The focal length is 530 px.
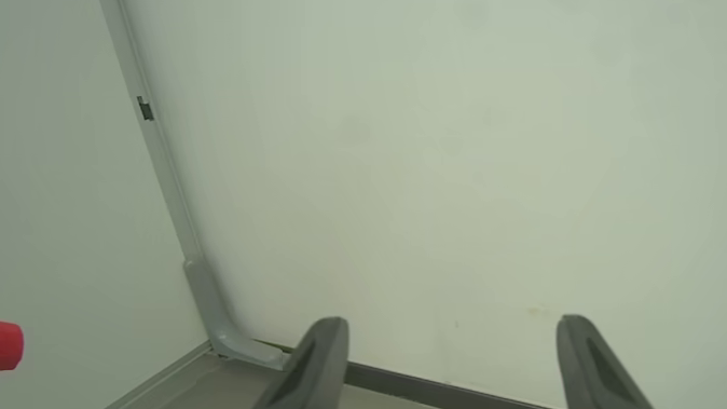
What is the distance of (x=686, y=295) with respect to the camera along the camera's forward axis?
533 mm

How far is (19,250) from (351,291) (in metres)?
0.442

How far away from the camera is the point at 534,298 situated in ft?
2.143

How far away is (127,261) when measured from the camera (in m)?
0.914

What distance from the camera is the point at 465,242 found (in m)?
0.691

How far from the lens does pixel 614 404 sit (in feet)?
0.249

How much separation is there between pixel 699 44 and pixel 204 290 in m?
0.846

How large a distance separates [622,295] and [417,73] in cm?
35.6

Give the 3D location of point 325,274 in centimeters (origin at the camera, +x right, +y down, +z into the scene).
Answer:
(-6.0, 11.2, 86.6)

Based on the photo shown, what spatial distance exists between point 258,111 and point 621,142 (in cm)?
50.7

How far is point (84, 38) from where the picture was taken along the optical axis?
34.36 inches

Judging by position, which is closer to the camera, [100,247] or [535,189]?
[535,189]

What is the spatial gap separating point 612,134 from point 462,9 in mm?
207

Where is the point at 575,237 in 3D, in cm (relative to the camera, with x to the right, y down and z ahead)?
(24.8, 3.4, 59.6)

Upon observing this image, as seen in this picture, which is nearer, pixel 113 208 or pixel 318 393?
pixel 318 393

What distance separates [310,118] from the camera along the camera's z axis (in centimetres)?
77.8

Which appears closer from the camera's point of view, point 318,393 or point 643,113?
point 318,393

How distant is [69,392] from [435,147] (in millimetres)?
652

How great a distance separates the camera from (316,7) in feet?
2.344

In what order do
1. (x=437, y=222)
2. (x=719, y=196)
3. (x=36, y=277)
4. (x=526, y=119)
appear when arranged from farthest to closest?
(x=36, y=277), (x=437, y=222), (x=526, y=119), (x=719, y=196)

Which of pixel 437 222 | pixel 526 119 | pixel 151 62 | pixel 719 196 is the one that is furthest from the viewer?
pixel 151 62

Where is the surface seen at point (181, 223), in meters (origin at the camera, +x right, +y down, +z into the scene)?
(-0.304, 0.039, 0.989)

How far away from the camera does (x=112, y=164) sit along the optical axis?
90.0cm
